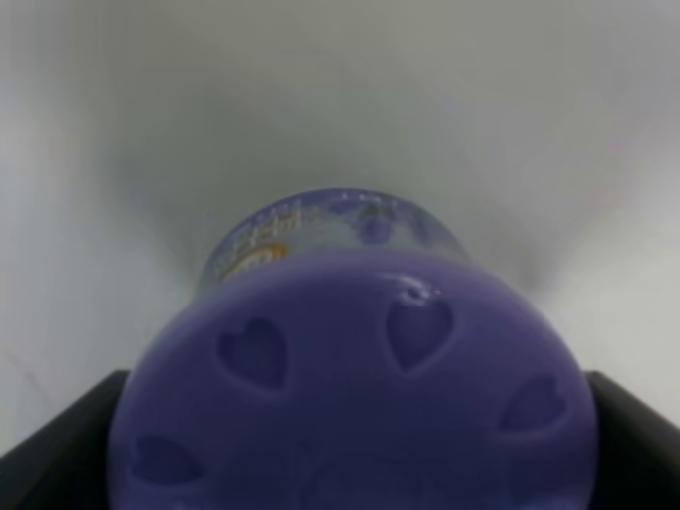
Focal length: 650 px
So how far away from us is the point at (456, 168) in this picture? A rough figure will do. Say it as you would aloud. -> fifteen centimetres
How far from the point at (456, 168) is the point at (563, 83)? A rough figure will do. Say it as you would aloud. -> three centimetres
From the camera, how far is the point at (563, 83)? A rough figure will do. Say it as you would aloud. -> fourteen centimetres
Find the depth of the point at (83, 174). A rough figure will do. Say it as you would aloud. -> sixteen centimetres
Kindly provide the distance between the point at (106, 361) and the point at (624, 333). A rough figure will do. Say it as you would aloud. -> thirteen centimetres
